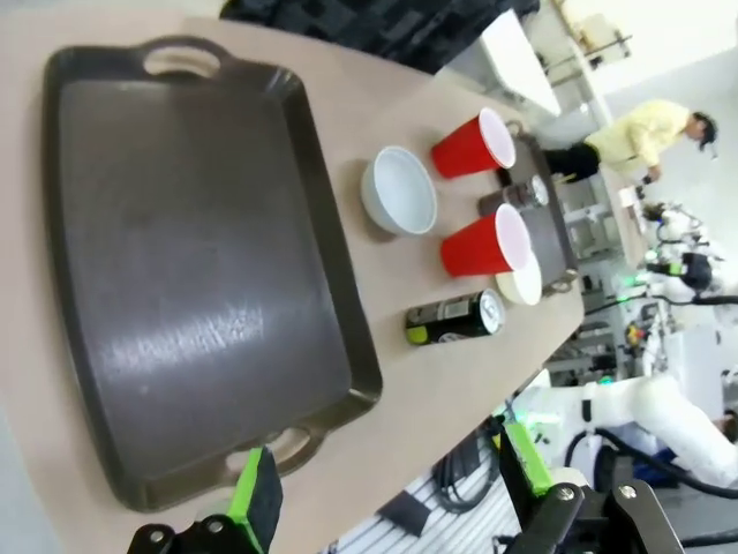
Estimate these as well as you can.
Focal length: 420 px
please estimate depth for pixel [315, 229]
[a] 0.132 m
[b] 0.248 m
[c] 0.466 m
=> c
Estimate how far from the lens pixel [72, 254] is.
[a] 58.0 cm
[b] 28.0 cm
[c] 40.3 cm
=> b
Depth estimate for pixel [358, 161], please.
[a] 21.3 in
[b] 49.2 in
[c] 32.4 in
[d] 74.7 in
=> a
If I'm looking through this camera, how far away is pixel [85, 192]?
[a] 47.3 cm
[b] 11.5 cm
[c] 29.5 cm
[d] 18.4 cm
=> c
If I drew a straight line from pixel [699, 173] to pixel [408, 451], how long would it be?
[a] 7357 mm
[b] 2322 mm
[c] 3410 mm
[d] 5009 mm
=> c
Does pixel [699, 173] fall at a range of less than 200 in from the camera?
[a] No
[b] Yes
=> b
